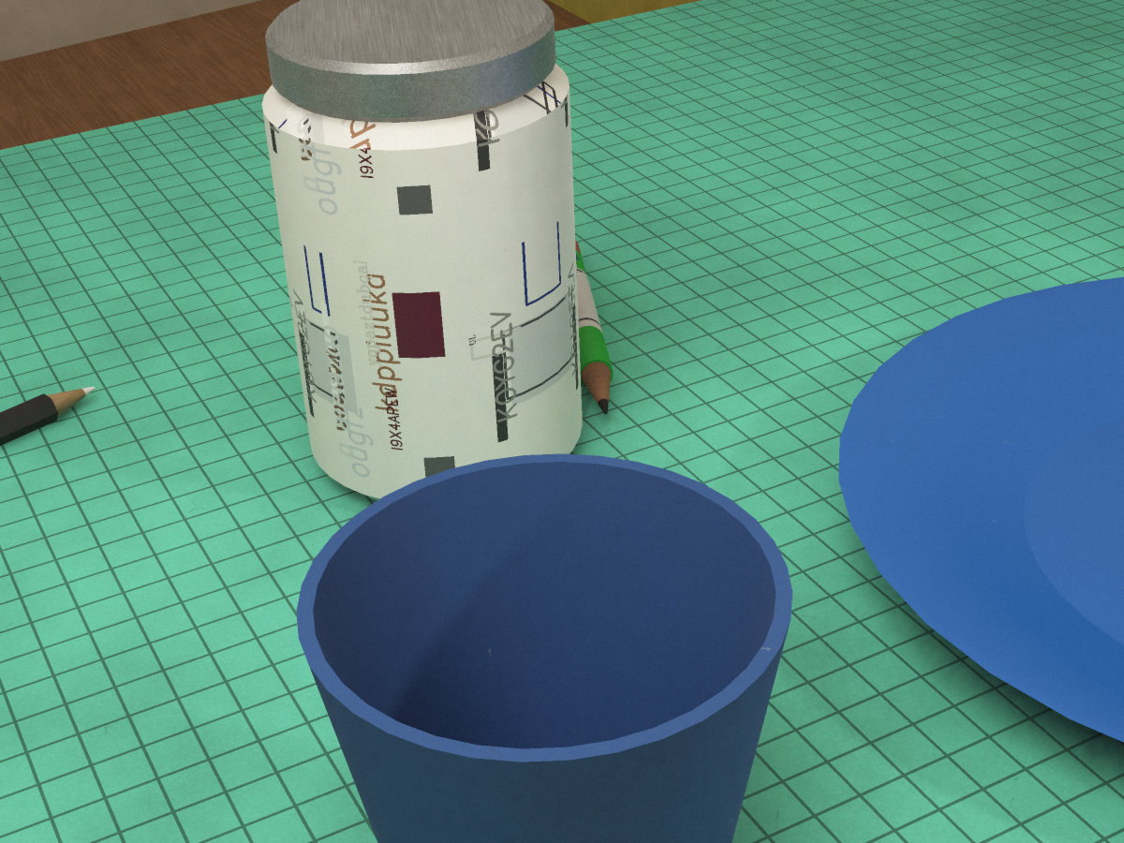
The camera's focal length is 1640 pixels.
The surface at <569, 681> lies at roughly 13.9 in from the camera.
The depth of the surface at <986, 510> is 17.3 in.
The jar at pixel <426, 232> appears at a camera distance of 16.2 in.
The Euclidean distance from the surface at <657, 480> to the surface at <608, 725> measures 2.4 in.
As the crow flies, the jar at pixel <426, 232> to the surface at <569, 681> is 4.9 in.
In camera coordinates, the surface at <608, 725> has a depth of 14.0 in.
